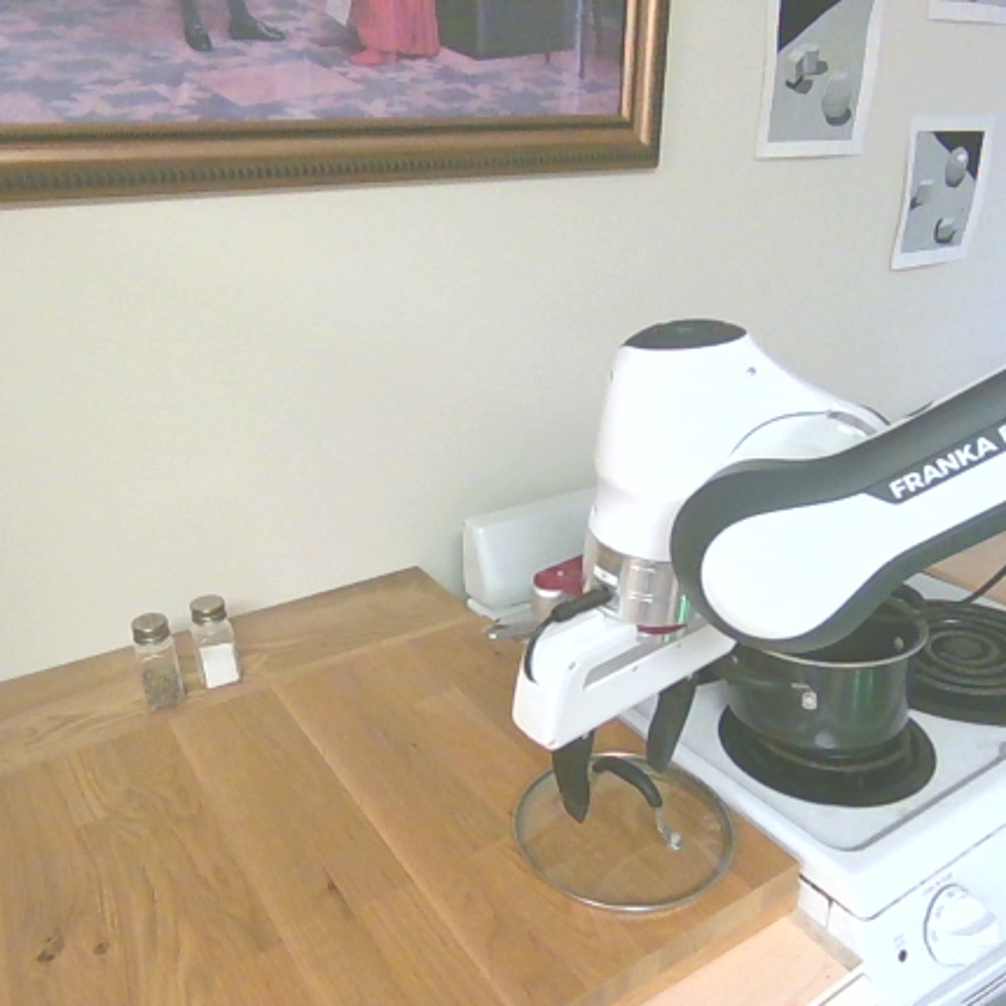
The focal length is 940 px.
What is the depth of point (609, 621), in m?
0.587
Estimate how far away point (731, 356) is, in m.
0.507
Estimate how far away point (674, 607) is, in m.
0.573
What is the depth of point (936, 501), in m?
0.402
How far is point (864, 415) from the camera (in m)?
0.518
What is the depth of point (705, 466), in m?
0.529
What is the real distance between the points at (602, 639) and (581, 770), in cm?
11.2
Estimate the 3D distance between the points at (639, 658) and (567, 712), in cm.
6.6
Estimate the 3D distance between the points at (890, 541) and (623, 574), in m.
0.183
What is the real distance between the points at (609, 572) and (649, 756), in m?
0.214
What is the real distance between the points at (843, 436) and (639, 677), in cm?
21.4
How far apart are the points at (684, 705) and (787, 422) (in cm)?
26.1
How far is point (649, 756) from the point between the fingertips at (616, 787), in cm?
4.1
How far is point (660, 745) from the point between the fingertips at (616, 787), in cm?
4.7
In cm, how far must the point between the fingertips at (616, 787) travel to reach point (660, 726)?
5.6
